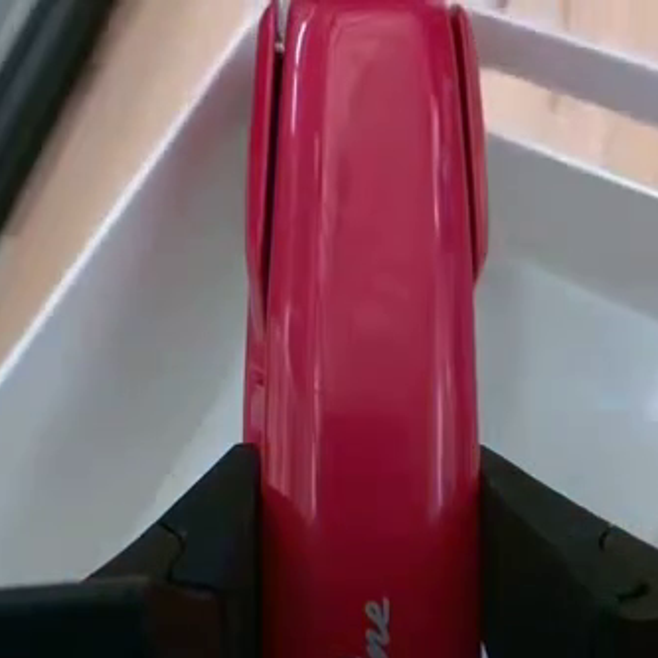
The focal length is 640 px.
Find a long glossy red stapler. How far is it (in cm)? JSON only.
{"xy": [364, 336], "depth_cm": 8.7}
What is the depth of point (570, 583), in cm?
6.5
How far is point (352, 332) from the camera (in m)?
0.087
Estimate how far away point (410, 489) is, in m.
0.082
